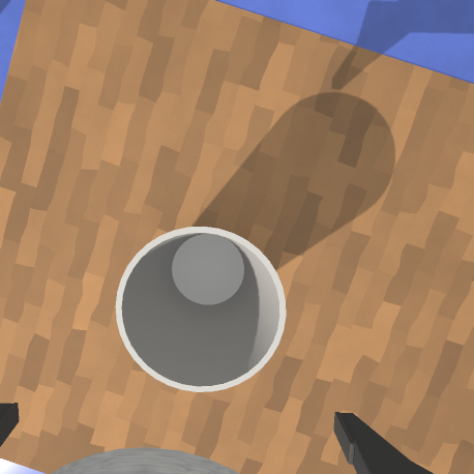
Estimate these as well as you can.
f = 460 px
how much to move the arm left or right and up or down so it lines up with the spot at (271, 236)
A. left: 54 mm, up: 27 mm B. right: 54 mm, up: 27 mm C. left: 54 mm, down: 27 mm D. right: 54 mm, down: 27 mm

B

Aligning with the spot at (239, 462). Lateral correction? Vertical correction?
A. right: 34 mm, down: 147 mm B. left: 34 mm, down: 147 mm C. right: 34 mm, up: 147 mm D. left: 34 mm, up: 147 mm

A

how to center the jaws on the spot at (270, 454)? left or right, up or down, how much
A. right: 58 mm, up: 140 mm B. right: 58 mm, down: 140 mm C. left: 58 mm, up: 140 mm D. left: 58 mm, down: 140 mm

B

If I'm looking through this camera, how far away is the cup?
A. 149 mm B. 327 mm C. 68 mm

B

